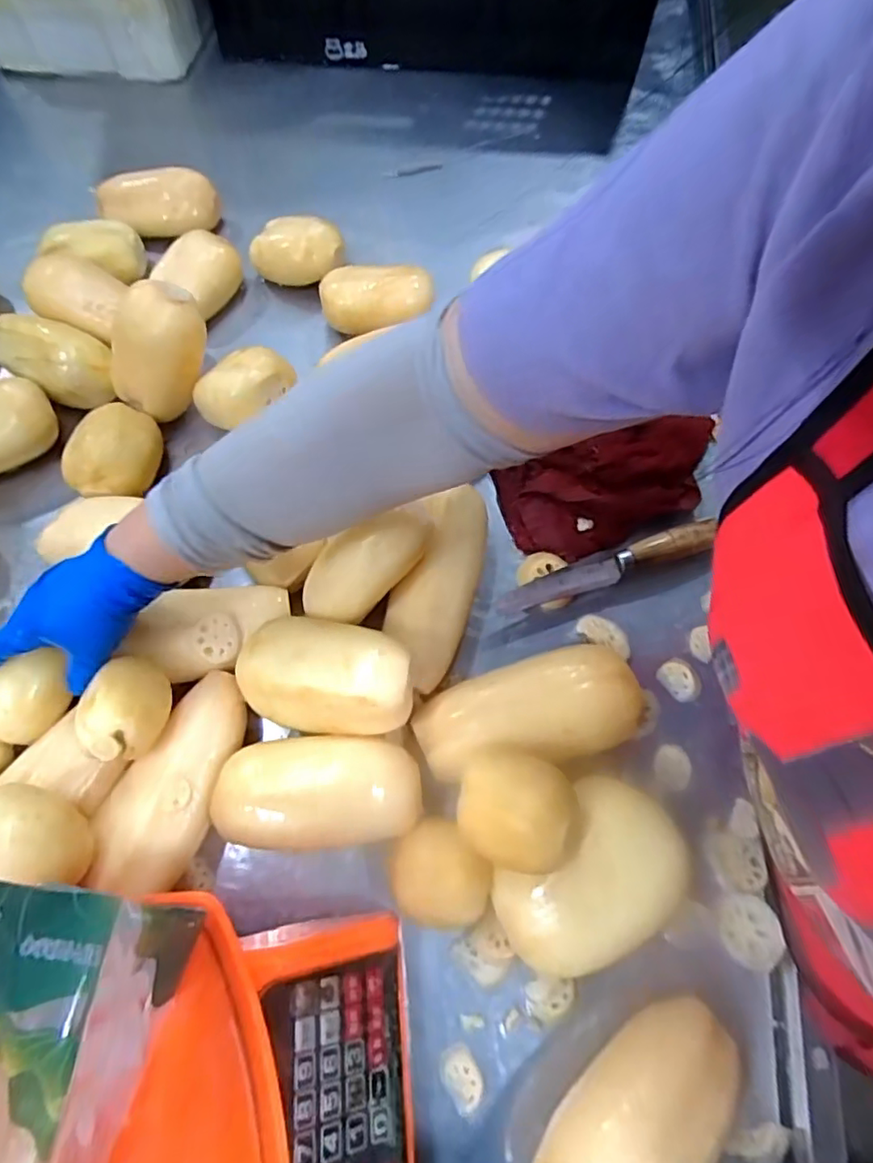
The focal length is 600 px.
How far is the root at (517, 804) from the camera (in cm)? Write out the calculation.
Edges: (517, 749), (517, 872)
Actual size ≈ 7.7 cm
Apparent size = 872 - 749 = 123 px
Distance from the camera = focal length × actual size / apparent size = 600 × 7.7 / 123 = 37.6 cm
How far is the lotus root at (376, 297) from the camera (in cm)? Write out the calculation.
Edges: (321, 307), (433, 284)
Actual size ≈ 11.9 cm
Apparent size = √((433 - 321)² + (307 - 284)²) = 114 px
Distance from the camera = focal length × actual size / apparent size = 600 × 11.9 / 114 = 62.6 cm
